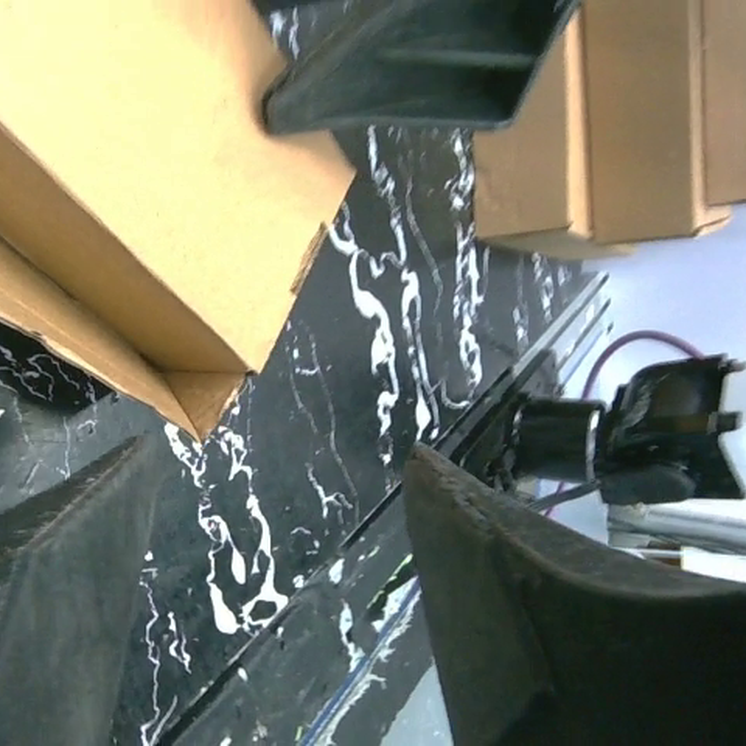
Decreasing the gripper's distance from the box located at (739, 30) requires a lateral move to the right.
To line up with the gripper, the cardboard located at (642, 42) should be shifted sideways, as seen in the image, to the left.
